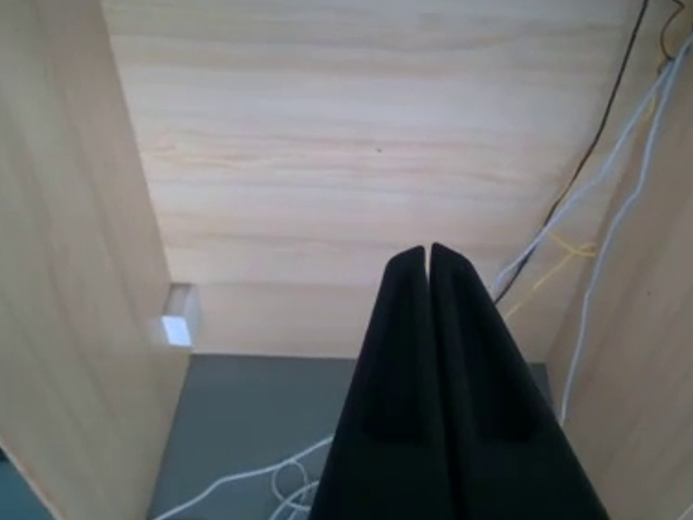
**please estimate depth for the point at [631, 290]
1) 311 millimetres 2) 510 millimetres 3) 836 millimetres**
3

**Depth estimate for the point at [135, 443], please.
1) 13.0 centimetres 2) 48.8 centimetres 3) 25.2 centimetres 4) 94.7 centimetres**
4

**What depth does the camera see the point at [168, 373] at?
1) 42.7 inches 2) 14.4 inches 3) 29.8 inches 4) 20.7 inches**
1

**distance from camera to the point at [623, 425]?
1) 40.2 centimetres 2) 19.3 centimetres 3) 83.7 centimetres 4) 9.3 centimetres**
3

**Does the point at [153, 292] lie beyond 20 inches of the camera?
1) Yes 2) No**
1

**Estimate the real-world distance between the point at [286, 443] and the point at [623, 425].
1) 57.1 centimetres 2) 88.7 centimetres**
1

